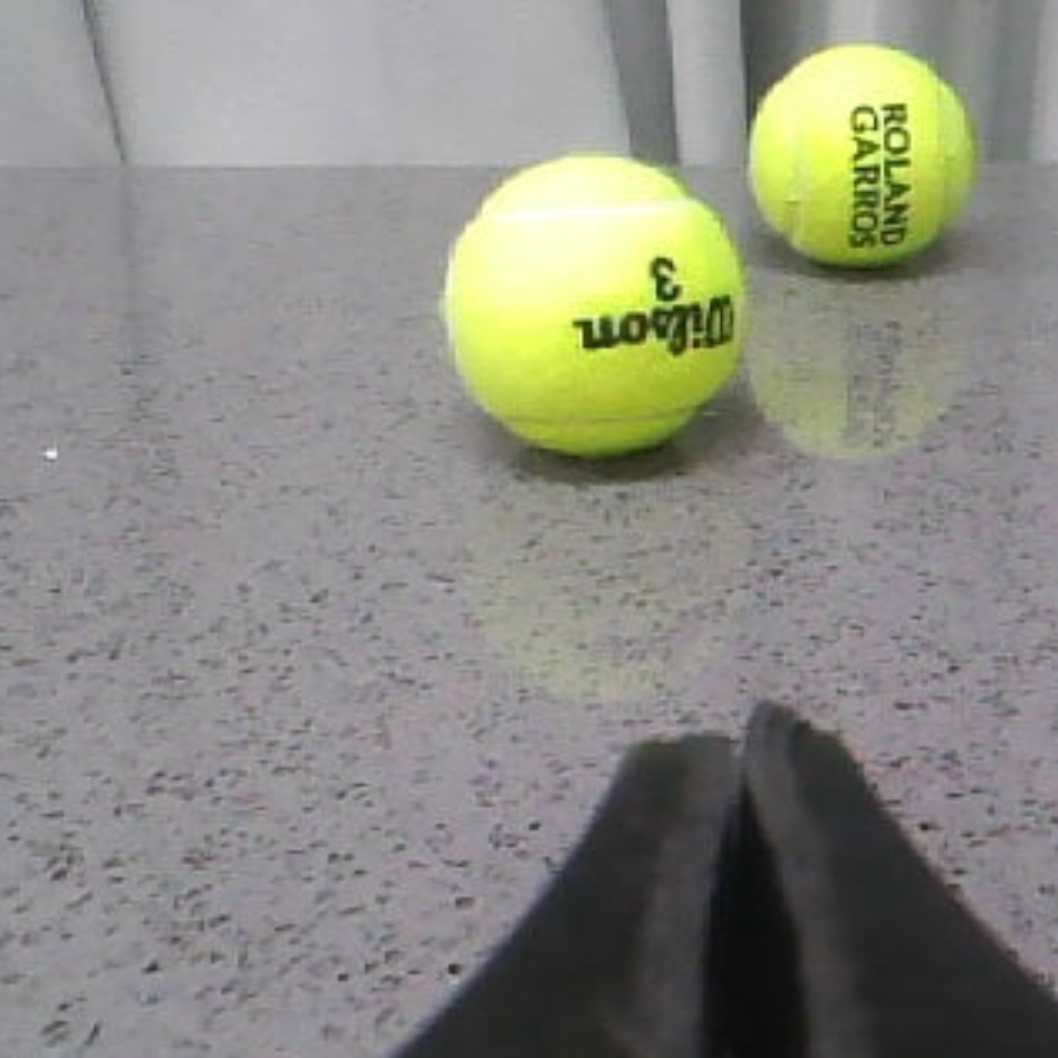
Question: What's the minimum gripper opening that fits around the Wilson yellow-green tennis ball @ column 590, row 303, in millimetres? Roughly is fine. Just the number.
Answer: 66

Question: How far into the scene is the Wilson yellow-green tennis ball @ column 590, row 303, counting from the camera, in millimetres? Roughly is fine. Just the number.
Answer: 346

